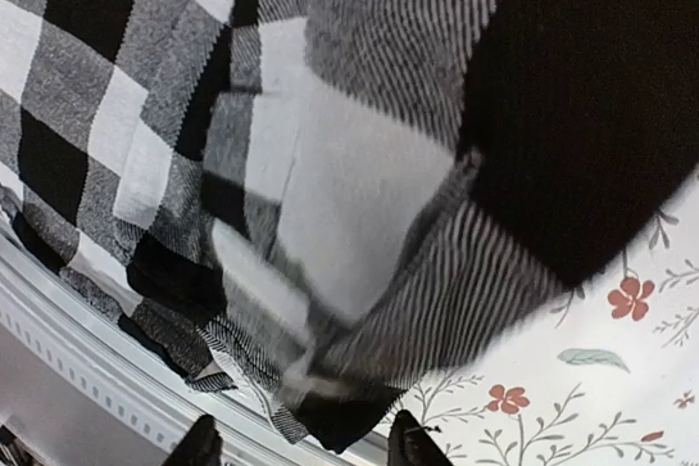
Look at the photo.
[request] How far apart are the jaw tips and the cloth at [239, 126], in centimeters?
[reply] 7.7cm
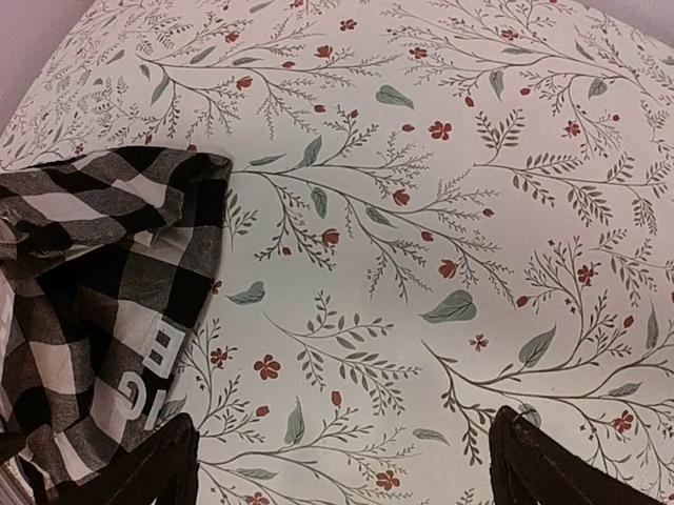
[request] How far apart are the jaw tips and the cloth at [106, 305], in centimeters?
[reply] 21.0cm
